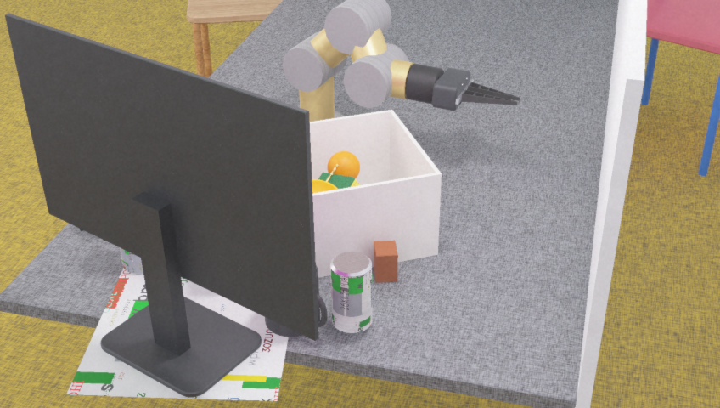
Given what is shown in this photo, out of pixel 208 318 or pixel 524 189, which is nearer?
pixel 208 318

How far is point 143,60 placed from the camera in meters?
1.233

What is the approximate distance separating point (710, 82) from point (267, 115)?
120.15 inches

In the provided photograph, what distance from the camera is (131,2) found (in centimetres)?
459.4

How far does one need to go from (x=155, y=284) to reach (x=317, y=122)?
51.6 centimetres

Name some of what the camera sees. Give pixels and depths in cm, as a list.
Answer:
- monitor [175,195]: 132.7 cm

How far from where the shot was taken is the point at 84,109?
4.479 feet

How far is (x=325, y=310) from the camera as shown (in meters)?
1.475

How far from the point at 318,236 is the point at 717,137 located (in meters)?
2.246

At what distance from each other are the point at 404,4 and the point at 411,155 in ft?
3.844

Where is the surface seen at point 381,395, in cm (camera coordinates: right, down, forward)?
(5.3, 46.5, 227.9)

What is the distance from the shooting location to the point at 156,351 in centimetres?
147.6

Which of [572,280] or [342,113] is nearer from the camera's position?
[572,280]

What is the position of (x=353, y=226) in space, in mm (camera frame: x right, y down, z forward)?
(-11, 39, 1618)

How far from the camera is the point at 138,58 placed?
1.239 metres

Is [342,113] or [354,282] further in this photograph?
[342,113]

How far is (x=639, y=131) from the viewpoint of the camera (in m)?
3.418

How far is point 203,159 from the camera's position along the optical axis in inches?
49.29
